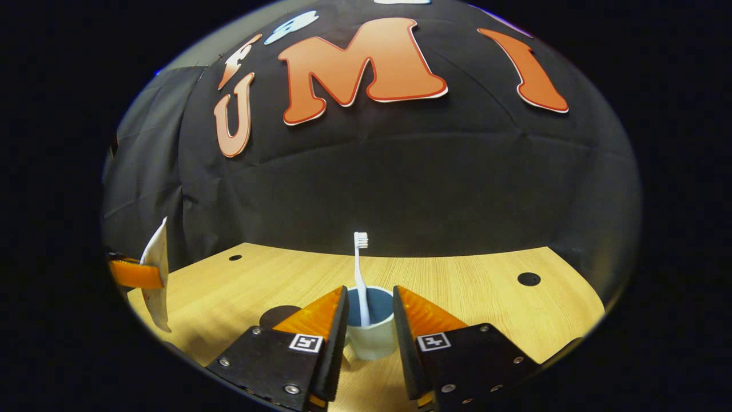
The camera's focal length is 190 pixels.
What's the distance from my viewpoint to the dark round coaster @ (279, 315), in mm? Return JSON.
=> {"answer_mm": 238}
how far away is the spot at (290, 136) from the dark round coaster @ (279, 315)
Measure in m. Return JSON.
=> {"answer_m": 0.424}
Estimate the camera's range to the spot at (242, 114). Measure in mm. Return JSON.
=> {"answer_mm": 384}
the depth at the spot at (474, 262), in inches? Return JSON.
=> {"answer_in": 12.9}
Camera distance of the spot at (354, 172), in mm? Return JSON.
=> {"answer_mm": 368}
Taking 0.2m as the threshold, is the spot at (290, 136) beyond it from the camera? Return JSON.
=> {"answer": true}
